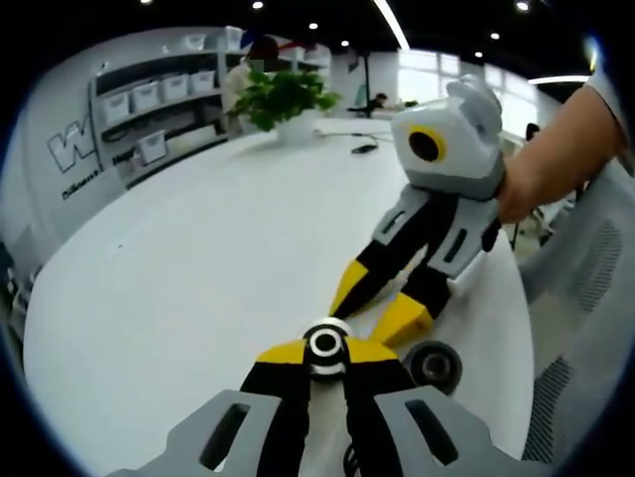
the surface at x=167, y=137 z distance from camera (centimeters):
178.0
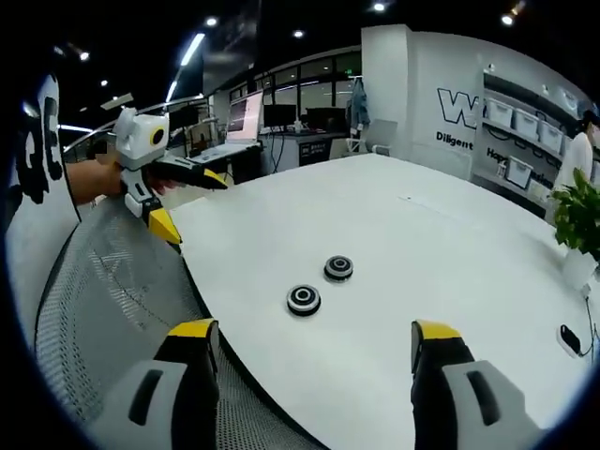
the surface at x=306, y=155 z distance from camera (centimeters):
218.9
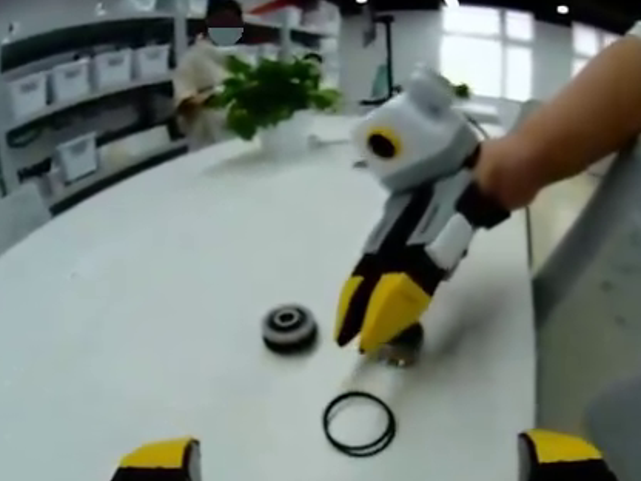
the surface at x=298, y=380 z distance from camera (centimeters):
21.5
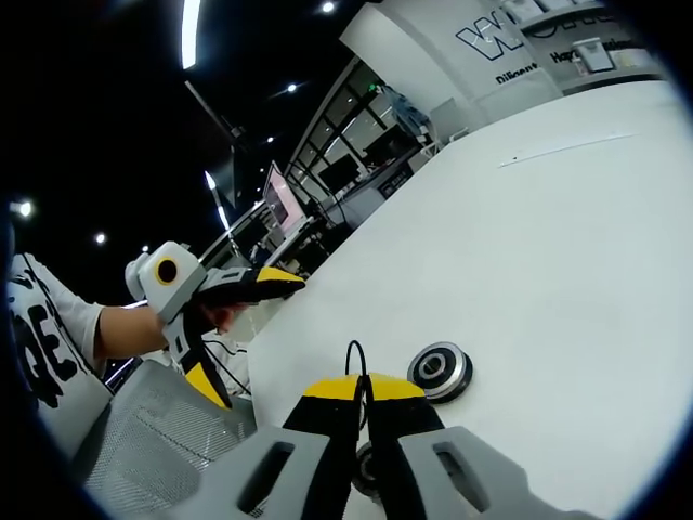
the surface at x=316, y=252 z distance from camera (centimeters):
338.8
